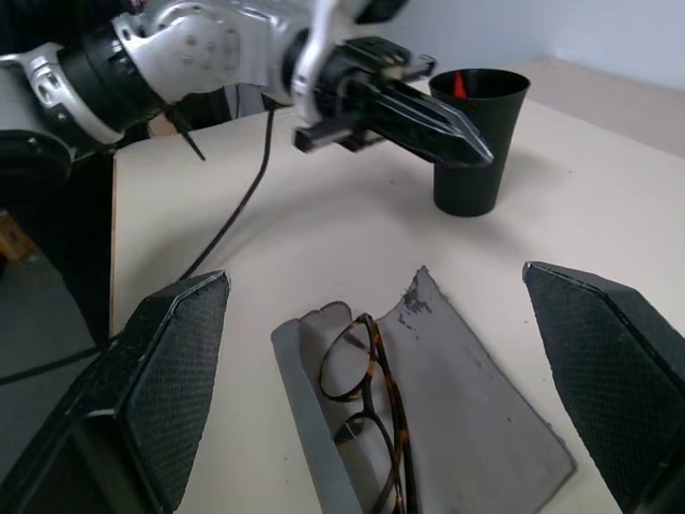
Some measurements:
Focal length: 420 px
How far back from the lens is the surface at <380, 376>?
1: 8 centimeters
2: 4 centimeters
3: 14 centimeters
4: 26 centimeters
4
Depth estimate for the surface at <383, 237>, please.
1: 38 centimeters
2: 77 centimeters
1
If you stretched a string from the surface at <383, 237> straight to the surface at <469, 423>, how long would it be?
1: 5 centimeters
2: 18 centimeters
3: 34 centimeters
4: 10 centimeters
2
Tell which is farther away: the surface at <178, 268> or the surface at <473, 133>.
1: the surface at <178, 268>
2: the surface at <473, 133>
1
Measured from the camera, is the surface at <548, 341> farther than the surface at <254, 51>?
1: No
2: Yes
1
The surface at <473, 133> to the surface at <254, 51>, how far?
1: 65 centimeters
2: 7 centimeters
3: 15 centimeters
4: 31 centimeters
3
